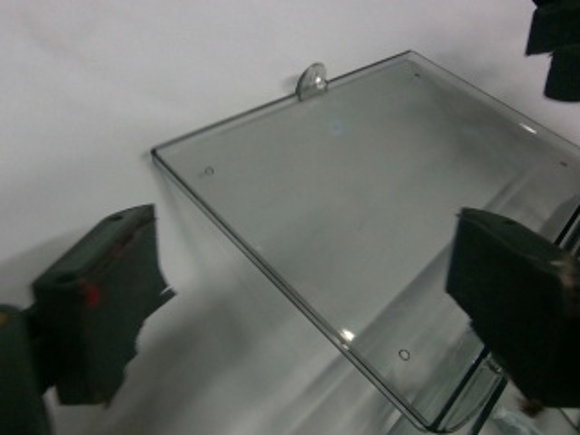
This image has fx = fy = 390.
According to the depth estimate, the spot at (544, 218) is 9.3 inches from the camera.
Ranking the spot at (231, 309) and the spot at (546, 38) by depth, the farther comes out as the spot at (546, 38).
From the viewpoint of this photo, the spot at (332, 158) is 7.3 inches away.
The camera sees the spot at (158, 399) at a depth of 4.4 inches.
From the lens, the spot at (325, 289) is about 6.0 inches away.
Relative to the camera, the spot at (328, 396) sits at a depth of 5.3 inches.
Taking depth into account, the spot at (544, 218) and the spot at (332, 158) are 5.6 inches apart.
